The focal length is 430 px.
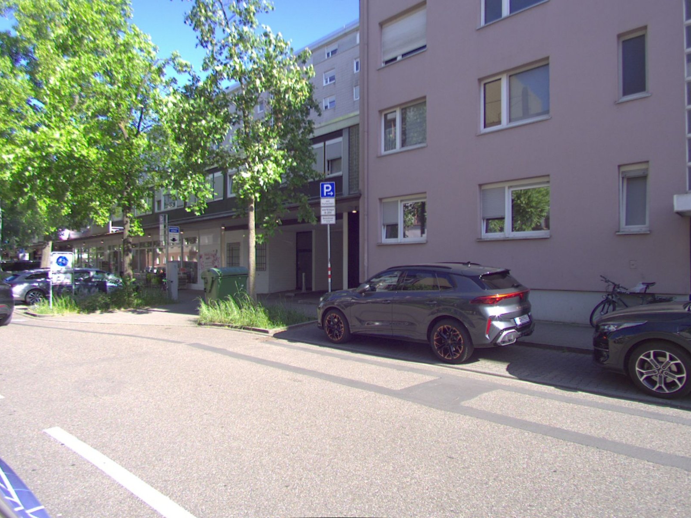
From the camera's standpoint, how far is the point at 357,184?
55.9 ft

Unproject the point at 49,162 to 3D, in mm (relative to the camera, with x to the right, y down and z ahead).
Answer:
(-9895, -3117, 14295)

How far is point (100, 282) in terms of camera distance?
17990mm

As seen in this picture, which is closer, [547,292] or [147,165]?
[547,292]

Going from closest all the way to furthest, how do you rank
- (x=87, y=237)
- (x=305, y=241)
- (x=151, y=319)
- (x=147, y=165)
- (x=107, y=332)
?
(x=107, y=332) → (x=151, y=319) → (x=147, y=165) → (x=305, y=241) → (x=87, y=237)

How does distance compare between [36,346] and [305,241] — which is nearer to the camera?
[36,346]

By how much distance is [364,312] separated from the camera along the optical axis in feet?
27.6

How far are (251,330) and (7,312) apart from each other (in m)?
6.04

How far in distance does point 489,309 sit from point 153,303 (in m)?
14.2

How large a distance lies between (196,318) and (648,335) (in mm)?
11796

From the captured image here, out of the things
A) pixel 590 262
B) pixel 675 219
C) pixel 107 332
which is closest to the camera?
pixel 675 219

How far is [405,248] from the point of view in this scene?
12.9 meters

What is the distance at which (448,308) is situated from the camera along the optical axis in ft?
23.2

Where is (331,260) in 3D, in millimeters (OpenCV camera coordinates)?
(-788, 88, 23340)

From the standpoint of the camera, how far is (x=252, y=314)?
11.5 m

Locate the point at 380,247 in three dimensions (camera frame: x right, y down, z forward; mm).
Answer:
(1107, -351, 13574)

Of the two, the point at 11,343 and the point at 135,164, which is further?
the point at 135,164

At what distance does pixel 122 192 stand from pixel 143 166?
2110mm

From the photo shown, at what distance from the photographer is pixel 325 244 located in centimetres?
2307

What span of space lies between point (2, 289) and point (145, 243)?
2091 cm

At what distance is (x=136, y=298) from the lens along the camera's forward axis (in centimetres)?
1763

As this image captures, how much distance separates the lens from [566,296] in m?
9.89

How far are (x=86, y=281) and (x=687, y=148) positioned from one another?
18154mm
